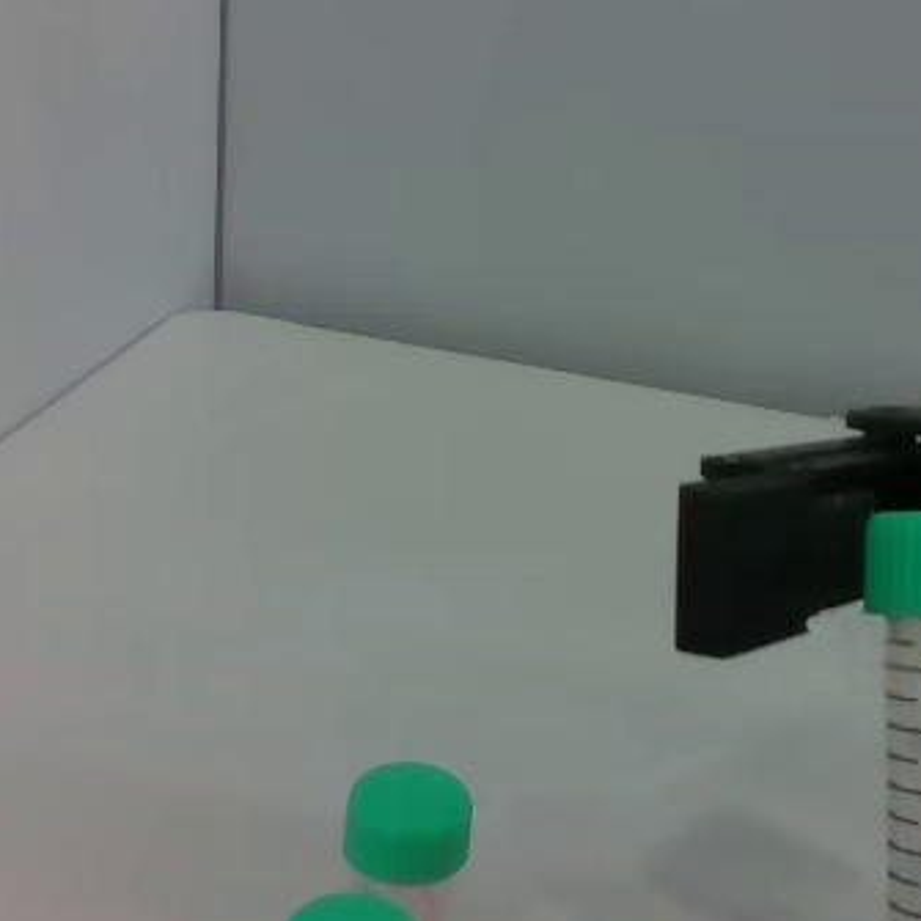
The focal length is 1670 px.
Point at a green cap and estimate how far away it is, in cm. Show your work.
Position in the image: (411, 812)
Endpoints: (346, 818), (469, 830)
Apparent span = sqrt((469 - 346)**2 + (830 - 818)**2) = 124 px
True span ~ 2.0 cm
Depth = focal length * true span / apparent span = 1670 * 2.0 / 124 = 26.9 cm
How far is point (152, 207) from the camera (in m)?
0.700
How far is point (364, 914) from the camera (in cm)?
24.8
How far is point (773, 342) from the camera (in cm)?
77.3
